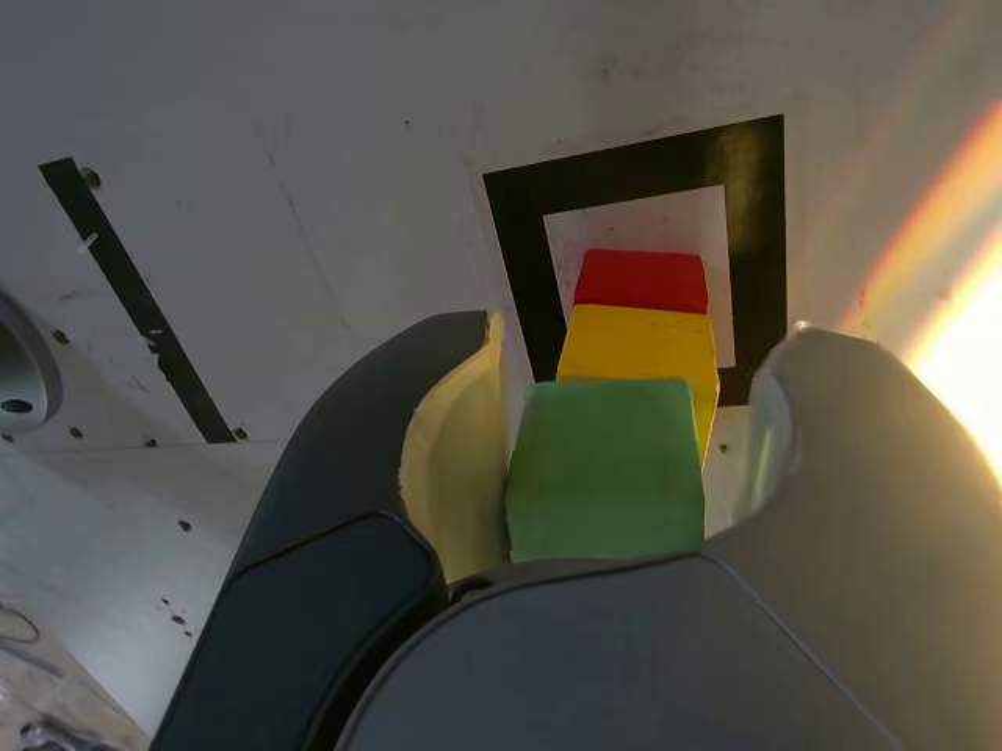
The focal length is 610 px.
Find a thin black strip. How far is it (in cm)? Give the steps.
Position in the image: (74, 196)
Opposite edges: (54, 161), (219, 442)
Size in the image = sqrt((219 - 54)^2 + (442 - 161)^2) = 326 px
True size ≈ 15.0 cm
Depth = focal length * true size / size in the image = 610 * 15.0 / 326 = 28.1 cm
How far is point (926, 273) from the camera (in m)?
0.199
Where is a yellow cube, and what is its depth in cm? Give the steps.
Position in the image: (614, 343)
Opposite edges: (562, 356), (717, 390)
Size in the image = sqrt((717 - 562)^2 + (390 - 356)^2) = 159 px
True size ≈ 4.1 cm
Depth = focal length * true size / size in the image = 610 * 4.1 / 159 = 15.7 cm
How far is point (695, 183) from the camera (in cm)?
20.1
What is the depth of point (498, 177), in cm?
21.5
